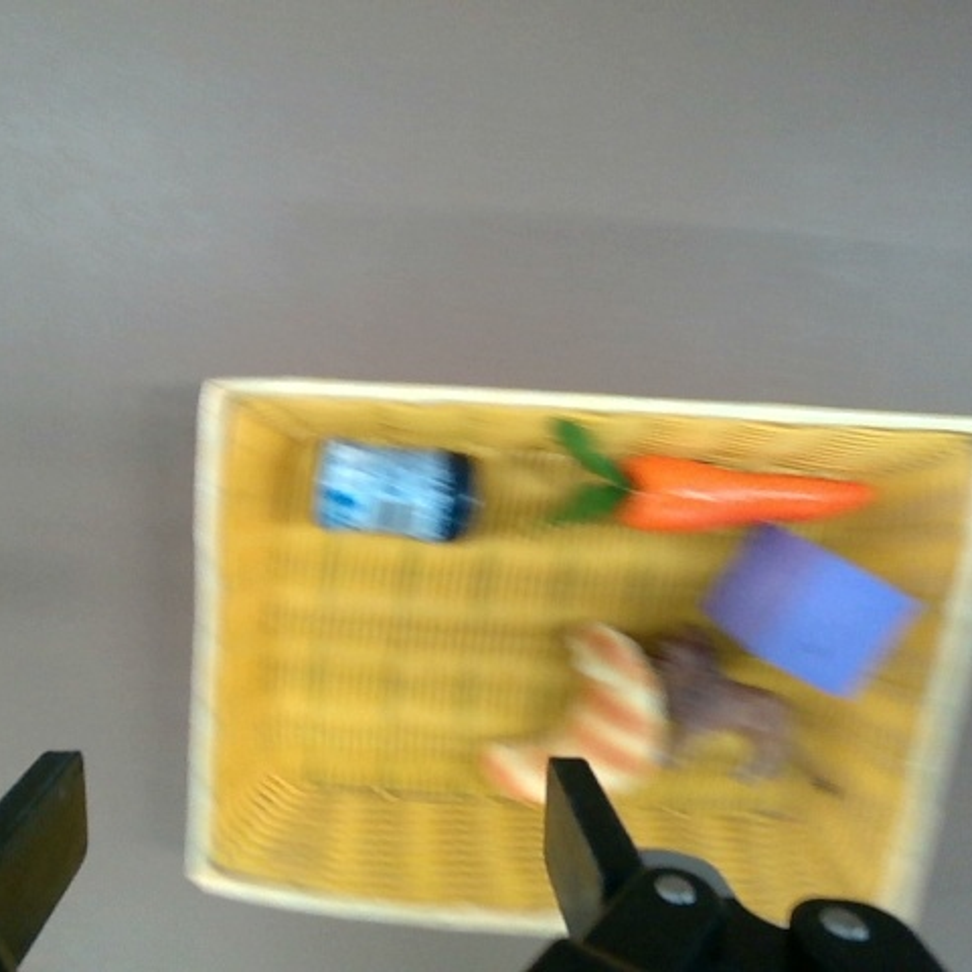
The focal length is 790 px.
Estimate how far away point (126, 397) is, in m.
0.43
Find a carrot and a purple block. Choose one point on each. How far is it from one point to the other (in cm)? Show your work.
Carrot: at (679, 495), depth ≈ 40.6 cm
Purple block: at (804, 608), depth ≈ 39.2 cm
Offset in the image plane ≈ 8.2 cm
Depth offset = 40.6 − 39.2 = 1.4 cm
Distance = √(offset in the image plane² + depth offset²) = √(8.2² + 1.4²) = 8.3 cm
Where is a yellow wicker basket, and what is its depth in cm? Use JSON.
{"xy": [363, 659], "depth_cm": 46.0}
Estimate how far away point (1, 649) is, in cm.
46.3
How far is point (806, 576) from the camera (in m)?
0.39
